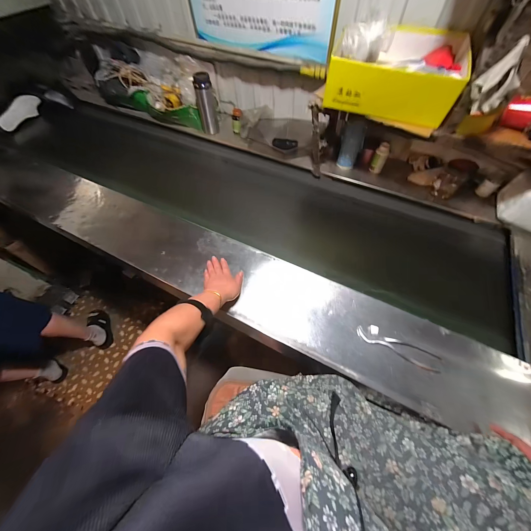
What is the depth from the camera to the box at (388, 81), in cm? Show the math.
Opposite edges: (326, 76), (470, 76)
Physical span across the view ≈ 41.7 cm
Span in the image = 470 - 326 = 144 px
Focal length ≈ 230 px
Depth = focal length * physical span / span in the image = 230 * 41.7 / 144 = 66.6 cm
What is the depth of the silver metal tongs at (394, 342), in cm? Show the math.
Opposite edges: (356, 330), (439, 370)
Physical span across the view ≈ 23.4 cm
Span in the image = sqrt((439 - 356)^2 + (370 - 330)^2) = 92 px
Depth = focal length * physical span / span in the image = 230 * 23.4 / 92 = 58.5 cm
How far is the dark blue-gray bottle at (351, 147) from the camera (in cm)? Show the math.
Opposite edges: (357, 119), (345, 170)
Physical span across the view ≈ 20.3 cm
Span in the image = sqrt((357 - 345)^2 + (170 - 119)^2) = 52 px
Depth = focal length * physical span / span in the image = 230 * 20.3 / 52 = 89.8 cm
